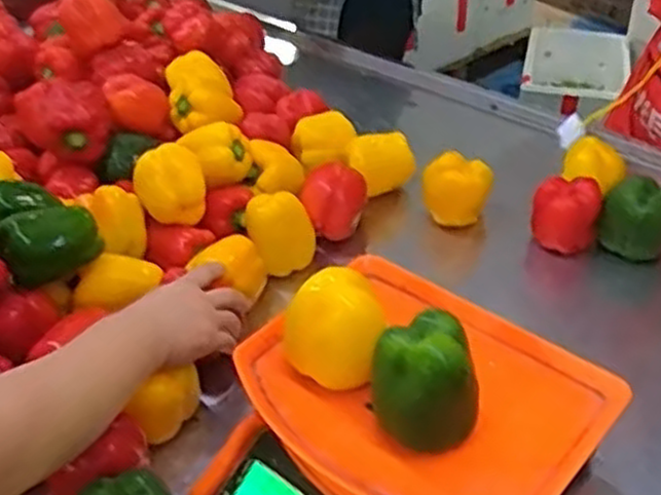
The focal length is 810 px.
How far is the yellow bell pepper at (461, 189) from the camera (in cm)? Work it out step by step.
Endpoints: (455, 151), (455, 229)
Actual span: about 10.0 cm
Apparent span = 229 - 151 = 78 px
Distance = focal length * actual span / apparent span = 810 * 10.0 / 78 = 103.8 cm
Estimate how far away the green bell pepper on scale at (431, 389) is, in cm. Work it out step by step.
Endpoints: (427, 308), (427, 453)
Actual span: about 11.0 cm
Apparent span = 453 - 308 = 145 px
Distance = focal length * actual span / apparent span = 810 * 11.0 / 145 = 61.4 cm
